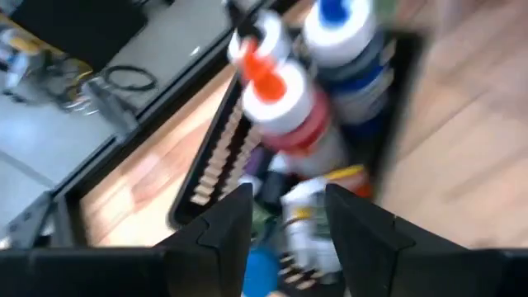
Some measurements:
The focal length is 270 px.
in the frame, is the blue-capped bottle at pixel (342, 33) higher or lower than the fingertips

In the frame, the blue-capped bottle at pixel (342, 33) appears higher than the fingertips.

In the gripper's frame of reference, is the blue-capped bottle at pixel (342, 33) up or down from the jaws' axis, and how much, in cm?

Move the gripper 6.3 centimetres up.

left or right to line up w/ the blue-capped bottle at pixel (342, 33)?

That's right.

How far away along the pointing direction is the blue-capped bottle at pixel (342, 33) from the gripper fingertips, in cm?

Looks like 2.2 centimetres.

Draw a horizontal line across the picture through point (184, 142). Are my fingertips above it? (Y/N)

N.

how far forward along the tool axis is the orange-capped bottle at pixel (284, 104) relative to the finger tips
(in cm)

That'd be 0.9 centimetres.

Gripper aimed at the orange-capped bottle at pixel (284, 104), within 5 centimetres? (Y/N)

Y

